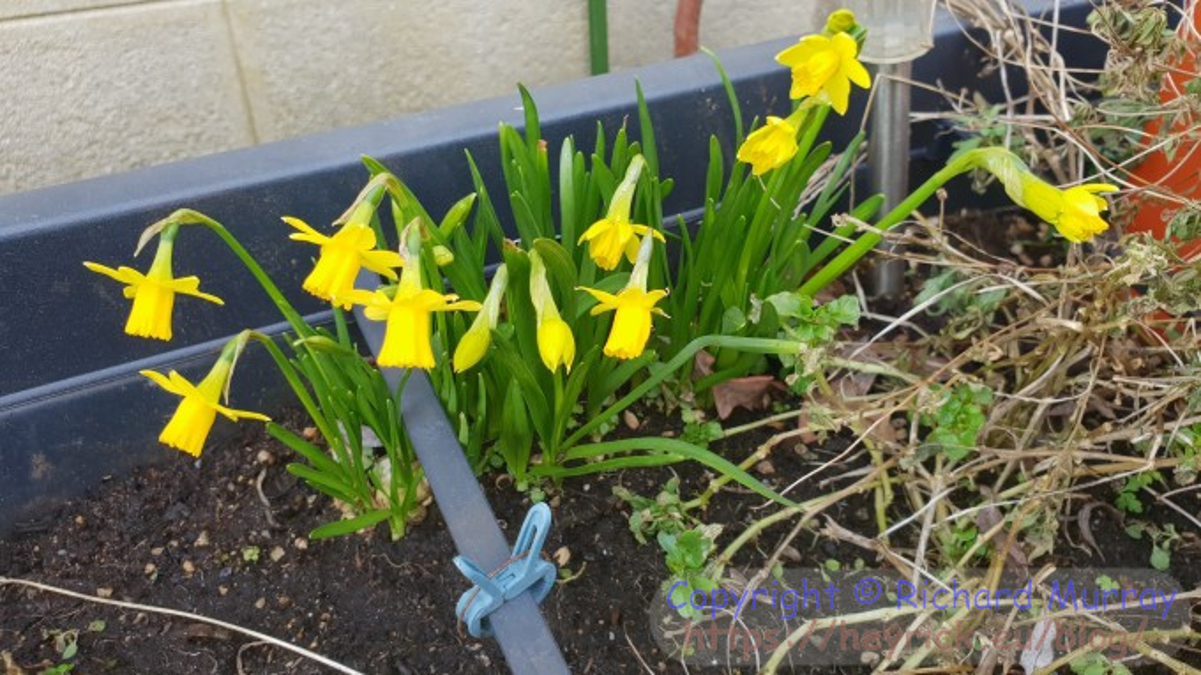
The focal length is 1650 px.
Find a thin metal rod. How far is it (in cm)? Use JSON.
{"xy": [891, 161], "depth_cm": 93.4}
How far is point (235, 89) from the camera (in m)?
1.050
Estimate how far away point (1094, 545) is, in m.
0.844
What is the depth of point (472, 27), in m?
1.099
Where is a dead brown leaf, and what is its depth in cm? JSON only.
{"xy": [746, 393], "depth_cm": 89.0}
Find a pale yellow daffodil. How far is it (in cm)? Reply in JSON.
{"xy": [631, 310], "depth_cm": 70.6}
